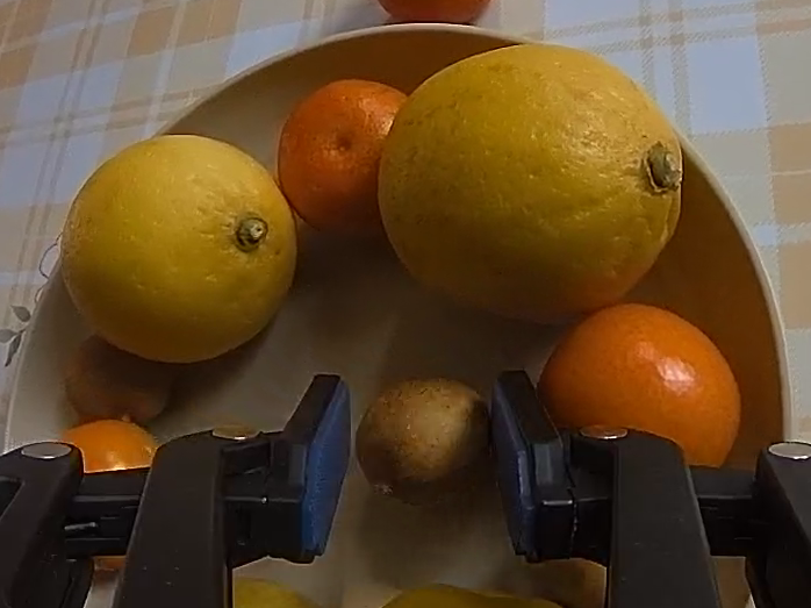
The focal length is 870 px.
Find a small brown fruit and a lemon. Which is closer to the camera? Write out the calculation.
Small brown fruit: pixel (422, 441), depth: about 13.5 cm
Lemon: pixel (177, 230), depth: about 18.1 cm
Compare the depths: 13.5 < 18.1
Answer: small brown fruit
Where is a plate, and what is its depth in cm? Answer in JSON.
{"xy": [351, 320], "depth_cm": 21.0}
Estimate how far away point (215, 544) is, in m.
0.073
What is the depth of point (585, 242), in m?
0.149
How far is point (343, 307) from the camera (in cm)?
21.3
